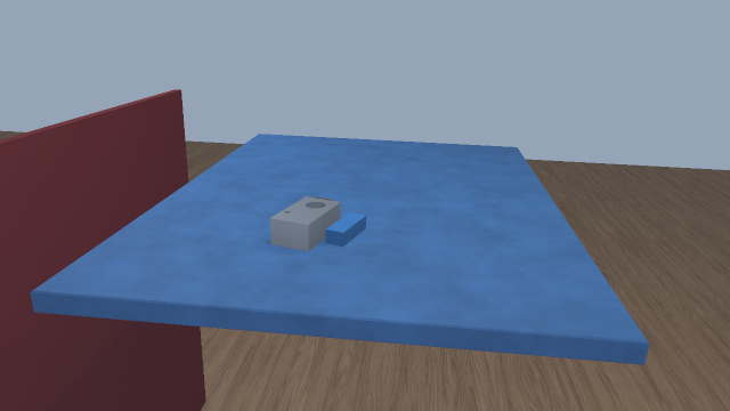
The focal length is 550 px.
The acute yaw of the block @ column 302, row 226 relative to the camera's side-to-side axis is 68°.
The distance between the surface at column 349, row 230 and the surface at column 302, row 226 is 7.8 cm.
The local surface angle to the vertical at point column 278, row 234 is 0°.
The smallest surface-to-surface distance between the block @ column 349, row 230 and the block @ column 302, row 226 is 0.8 cm.
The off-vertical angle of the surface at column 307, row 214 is 87°.
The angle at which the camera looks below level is 19°.
